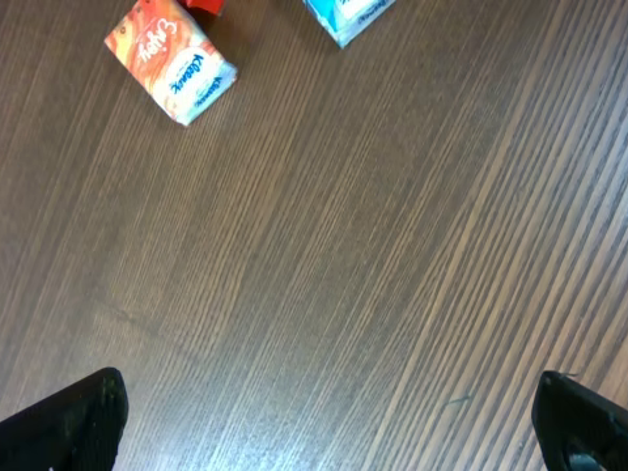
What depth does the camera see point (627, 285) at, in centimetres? 23.9 cm
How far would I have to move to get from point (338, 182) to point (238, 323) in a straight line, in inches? 4.6 in
